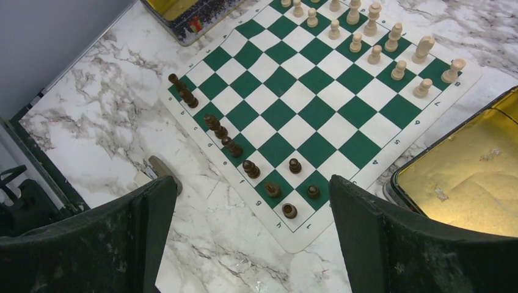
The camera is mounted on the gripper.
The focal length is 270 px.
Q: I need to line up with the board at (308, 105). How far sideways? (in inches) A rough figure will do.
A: 3 inches right.
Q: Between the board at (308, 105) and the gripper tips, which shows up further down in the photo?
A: The gripper tips.
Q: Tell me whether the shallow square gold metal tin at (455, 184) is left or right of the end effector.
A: Right.
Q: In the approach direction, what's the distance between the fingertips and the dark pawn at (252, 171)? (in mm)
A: 109 millimeters.
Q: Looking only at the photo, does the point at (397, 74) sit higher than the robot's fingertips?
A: Yes.
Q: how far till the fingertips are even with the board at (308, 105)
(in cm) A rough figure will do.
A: 20 centimeters.
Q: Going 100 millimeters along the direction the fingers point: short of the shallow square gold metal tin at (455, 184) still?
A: No.
